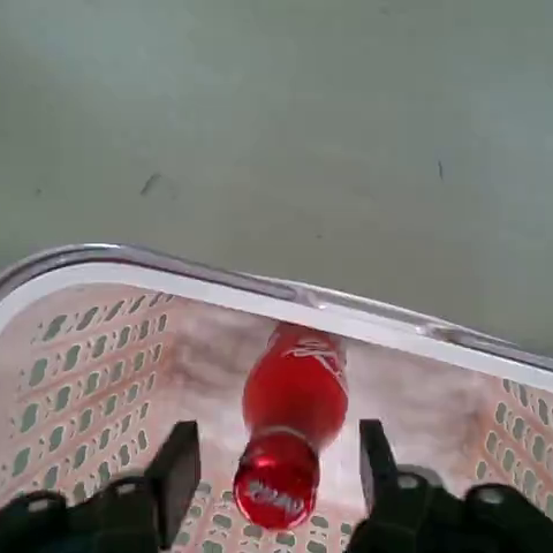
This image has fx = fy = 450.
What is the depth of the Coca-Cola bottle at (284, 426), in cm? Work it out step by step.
Actual span ≈ 3.9 cm
Edges: (244, 413), (330, 442)
Apparent span = √((330 − 244)² + (442 − 413)²) = 91 px
Depth = focal length × actual span ÷ apparent span = 450 × 3.9 ÷ 91 = 19.3 cm
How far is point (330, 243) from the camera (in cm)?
31.9
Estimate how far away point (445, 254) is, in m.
0.313
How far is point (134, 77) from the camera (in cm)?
31.1
